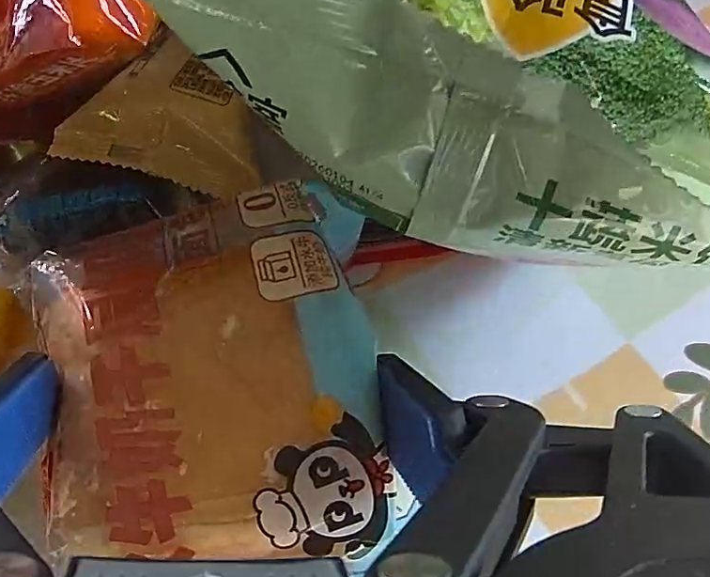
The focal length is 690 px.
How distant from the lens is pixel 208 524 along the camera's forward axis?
120 millimetres

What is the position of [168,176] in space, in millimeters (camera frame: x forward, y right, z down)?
(185, -51, -31)

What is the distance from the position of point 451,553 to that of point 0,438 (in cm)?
7.0

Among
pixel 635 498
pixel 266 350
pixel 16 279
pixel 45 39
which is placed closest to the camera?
pixel 635 498

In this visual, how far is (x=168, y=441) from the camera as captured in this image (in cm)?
12.5

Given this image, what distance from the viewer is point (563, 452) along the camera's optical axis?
90mm

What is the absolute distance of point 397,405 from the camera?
0.402 feet

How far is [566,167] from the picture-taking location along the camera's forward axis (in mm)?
121

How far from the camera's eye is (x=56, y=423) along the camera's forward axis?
0.413 ft

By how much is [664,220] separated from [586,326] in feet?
0.279

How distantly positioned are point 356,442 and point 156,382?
4.0cm

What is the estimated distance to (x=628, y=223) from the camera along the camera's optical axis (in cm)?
12.5

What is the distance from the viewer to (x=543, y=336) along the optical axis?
0.202 m

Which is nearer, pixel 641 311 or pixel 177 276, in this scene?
pixel 177 276

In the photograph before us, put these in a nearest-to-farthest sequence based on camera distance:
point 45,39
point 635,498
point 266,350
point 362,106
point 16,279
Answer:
point 635,498
point 362,106
point 266,350
point 45,39
point 16,279

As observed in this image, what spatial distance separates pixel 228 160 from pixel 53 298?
0.215 ft

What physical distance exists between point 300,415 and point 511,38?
0.078 metres

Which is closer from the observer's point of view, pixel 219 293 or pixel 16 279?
pixel 219 293

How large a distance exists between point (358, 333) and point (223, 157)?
0.073 m

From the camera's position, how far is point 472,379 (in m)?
0.195

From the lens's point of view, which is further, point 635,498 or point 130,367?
point 130,367

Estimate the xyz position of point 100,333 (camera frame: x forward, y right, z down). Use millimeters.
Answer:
(135, -51, 10)

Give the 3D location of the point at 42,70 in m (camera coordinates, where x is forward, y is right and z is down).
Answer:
(0.170, -0.084, -0.059)
